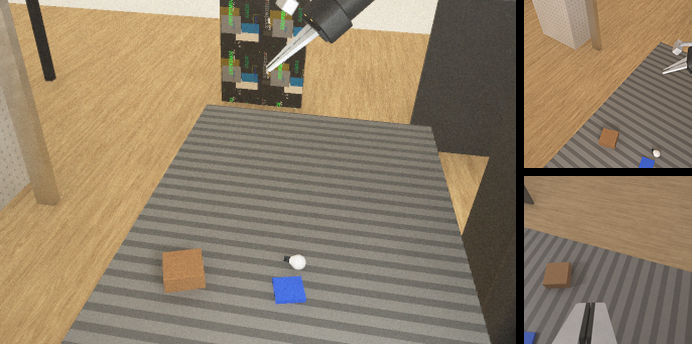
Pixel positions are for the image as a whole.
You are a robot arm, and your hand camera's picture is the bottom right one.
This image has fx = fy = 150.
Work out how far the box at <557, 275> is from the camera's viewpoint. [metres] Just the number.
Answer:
0.4
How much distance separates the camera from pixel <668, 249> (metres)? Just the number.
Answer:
1.5
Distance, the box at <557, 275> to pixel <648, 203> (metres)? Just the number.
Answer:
1.8
